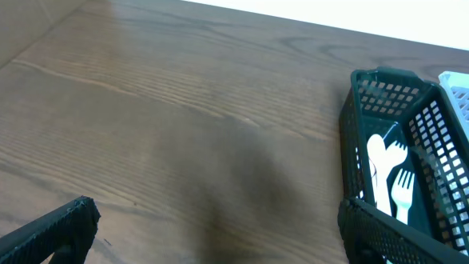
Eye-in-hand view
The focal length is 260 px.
What is the forward (approach-axis) distance from the jaw tips to the black basket at (397,107)? Report lengths in cm. Digits only.
31.0
What's the horizontal offset of the black basket at (397,107) from the tool tip in this view? Report lengths in cm.
right 29.3
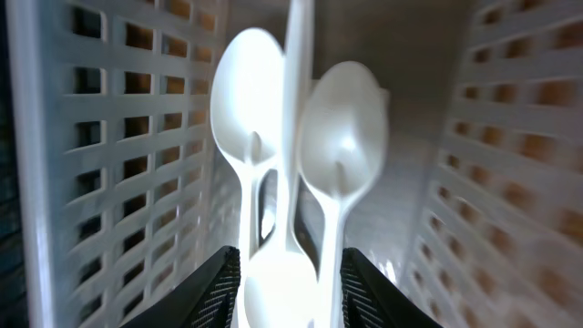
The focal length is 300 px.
What is the forward (approach-axis) distance from the jaw tips to the white spoon at (280,282)? Report lengths in cm. Digits only.
3.9
What's the horizontal offset of the white spoon at (280,282) from the tool tip in this view? Report lengths in cm.
left 0.5
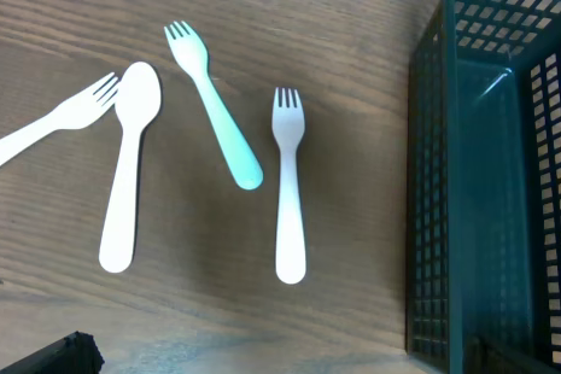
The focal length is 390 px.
What is the forward (approach-axis) distance from the jaw tips to the glossy white plastic spoon at (138,100)? Report lengths in cm. Digits only.
24.1
What's the horizontal offset of the dark basket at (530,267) from the tool tip in this view? Report lengths in cm.
right 20.2
